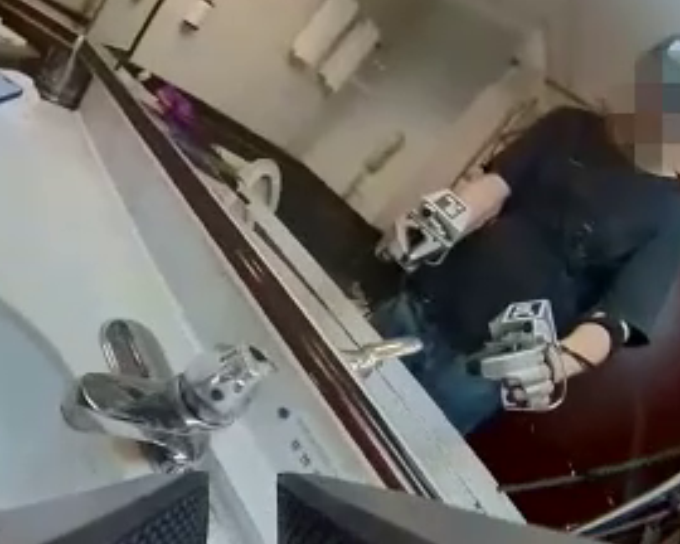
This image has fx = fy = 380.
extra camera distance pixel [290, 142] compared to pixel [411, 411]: 119.1 cm.
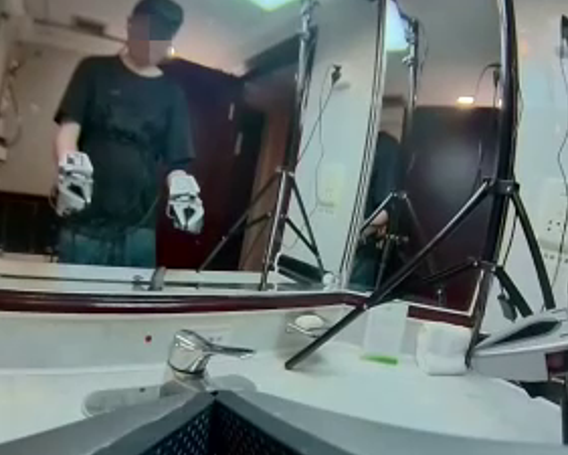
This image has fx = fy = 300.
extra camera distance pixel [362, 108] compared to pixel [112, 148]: 15.4 cm.
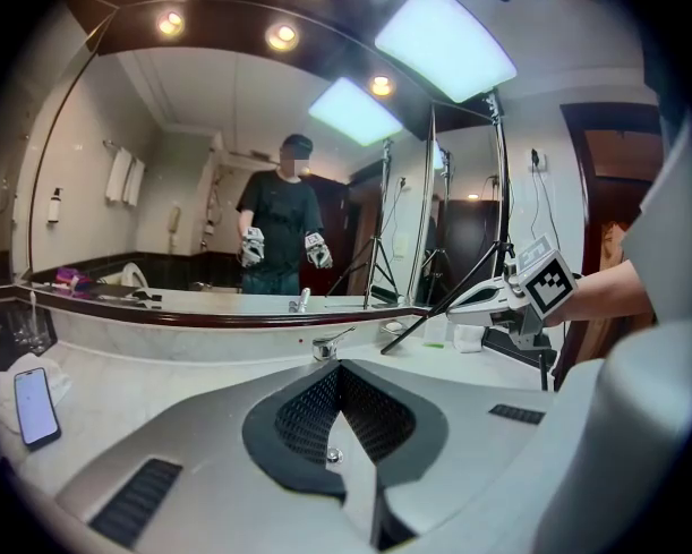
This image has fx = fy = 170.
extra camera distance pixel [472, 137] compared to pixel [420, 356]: 19.0 cm.
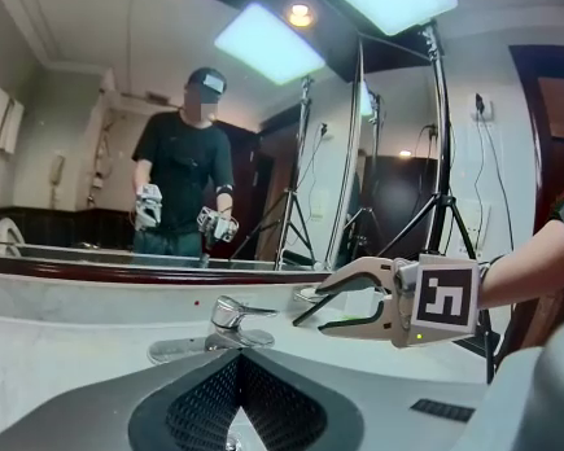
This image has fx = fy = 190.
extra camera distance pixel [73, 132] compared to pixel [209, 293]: 54.1 cm.
